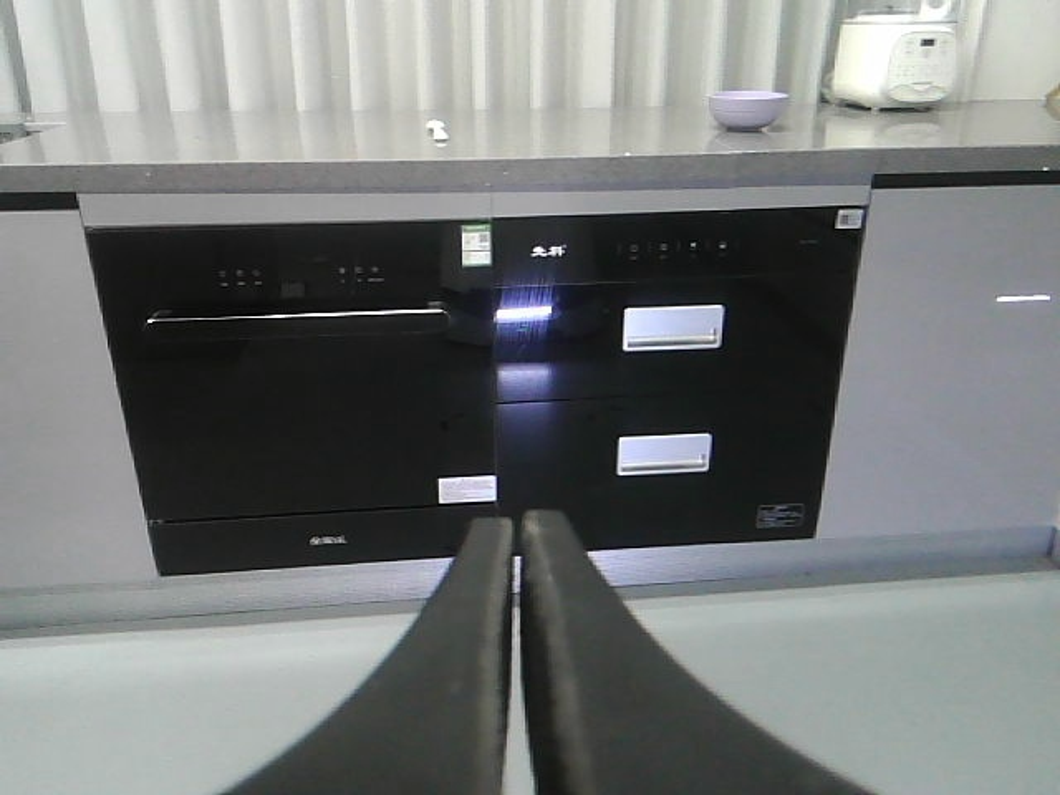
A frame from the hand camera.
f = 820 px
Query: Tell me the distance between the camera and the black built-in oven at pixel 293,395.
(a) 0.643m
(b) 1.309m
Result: b
